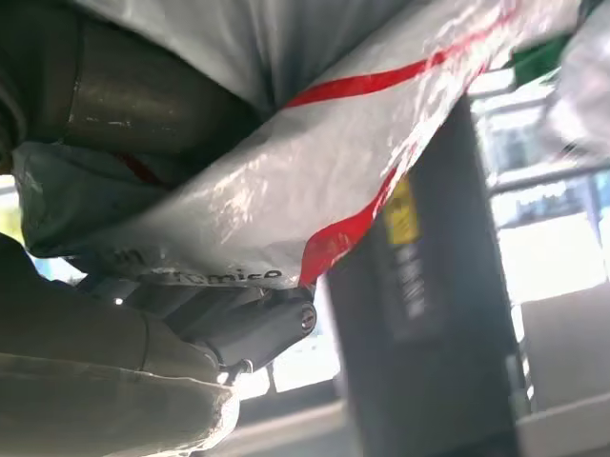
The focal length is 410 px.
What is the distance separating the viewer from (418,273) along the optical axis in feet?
1.157

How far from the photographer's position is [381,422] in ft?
1.166

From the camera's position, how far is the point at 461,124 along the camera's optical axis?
35.4cm

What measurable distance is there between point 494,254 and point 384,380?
143 mm

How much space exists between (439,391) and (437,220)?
0.148m

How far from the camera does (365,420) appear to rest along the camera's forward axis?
35.5 cm

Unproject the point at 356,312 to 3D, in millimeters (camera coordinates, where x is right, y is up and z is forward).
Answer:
(43, -71, 350)

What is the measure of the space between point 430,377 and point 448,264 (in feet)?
0.324

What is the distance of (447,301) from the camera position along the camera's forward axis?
14.00 inches

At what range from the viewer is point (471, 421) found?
362 mm

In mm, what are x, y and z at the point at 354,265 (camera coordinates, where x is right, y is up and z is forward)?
(41, -31, 348)

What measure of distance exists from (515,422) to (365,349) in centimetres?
15.0

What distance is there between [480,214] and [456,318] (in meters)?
0.091

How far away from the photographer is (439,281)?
355 millimetres

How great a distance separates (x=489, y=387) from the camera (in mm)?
363

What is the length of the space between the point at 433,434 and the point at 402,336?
9.2 centimetres

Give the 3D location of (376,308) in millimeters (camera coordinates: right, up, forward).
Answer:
(60, -68, 350)

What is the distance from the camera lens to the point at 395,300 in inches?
13.83
